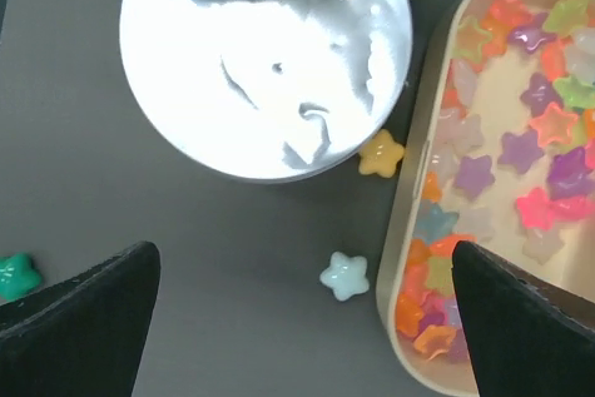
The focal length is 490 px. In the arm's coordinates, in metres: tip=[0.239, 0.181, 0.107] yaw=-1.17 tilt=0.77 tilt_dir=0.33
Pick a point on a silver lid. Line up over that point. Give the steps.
Silver lid: at (264, 23)
Where the gripper would land: (291, 214)
Error right in the image ≈ -0.013 m
Error up in the image ≈ 0.070 m
Image right, in the arm's axes = (cos(yaw), sin(yaw)) = (cos(-1.17), sin(-1.17)) = (0.390, -0.921)
Image up, in the arm's axes = (-sin(yaw), cos(yaw)) = (0.921, 0.390)
Move = error right × image right + error up × image up = -0.013 × (0.390, -0.921) + 0.070 × (0.921, 0.390) = (0.059, 0.039) m
Goal = tip + move = (0.239, 0.181) + (0.059, 0.039) = (0.298, 0.220) m
Length of the move = √(0.059² + 0.039²) = 0.071 m
Already lined up (within 0.02 m)? 0.071 ≥ 0.02, so no
